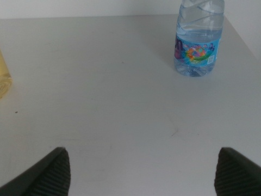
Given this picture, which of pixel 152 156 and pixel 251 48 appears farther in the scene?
pixel 251 48

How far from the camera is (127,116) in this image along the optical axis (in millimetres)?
329

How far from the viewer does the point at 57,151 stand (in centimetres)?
10.7

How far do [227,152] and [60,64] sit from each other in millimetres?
375

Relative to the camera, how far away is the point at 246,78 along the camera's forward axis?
1.273 feet

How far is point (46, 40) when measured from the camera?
0.508 meters

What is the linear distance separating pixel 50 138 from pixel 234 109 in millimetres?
244

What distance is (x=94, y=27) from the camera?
21.62 inches

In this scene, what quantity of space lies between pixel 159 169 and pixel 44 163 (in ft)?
0.624

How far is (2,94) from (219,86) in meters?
0.327

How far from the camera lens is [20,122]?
327mm

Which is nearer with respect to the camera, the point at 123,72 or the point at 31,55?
the point at 123,72

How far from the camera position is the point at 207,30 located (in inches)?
13.29

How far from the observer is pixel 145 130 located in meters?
0.309

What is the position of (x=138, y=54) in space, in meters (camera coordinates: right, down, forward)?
(0.016, -0.080, 0.454)

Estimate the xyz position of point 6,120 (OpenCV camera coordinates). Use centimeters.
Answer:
(-16.5, 3.0, 33.0)

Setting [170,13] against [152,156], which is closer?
[152,156]

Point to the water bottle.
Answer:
(198, 35)
